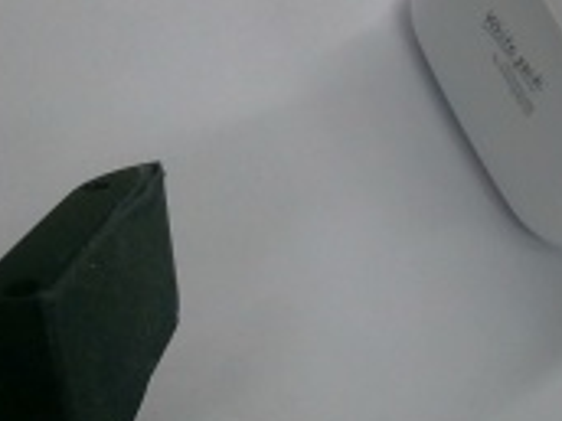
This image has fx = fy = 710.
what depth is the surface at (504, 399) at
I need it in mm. Approximately 186mm.
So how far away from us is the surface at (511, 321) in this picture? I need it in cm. Depth: 19.7cm.
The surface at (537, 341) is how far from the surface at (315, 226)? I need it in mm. Approximately 74mm.
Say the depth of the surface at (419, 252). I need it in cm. Approximately 19.5cm.
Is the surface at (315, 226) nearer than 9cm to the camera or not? No
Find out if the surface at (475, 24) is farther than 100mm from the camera Yes
